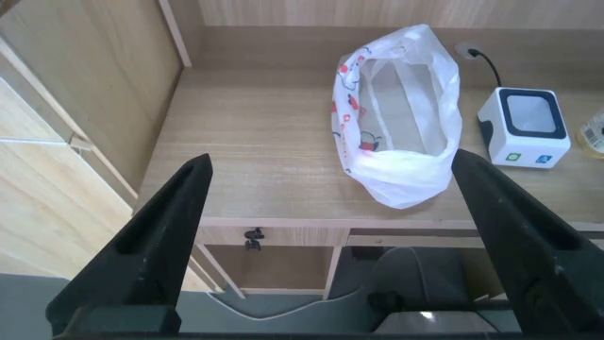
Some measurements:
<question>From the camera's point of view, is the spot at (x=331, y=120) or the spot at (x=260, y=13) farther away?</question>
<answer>the spot at (x=260, y=13)</answer>
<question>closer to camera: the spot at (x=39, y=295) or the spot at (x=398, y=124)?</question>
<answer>the spot at (x=398, y=124)</answer>
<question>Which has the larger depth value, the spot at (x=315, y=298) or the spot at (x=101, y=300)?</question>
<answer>the spot at (x=315, y=298)</answer>
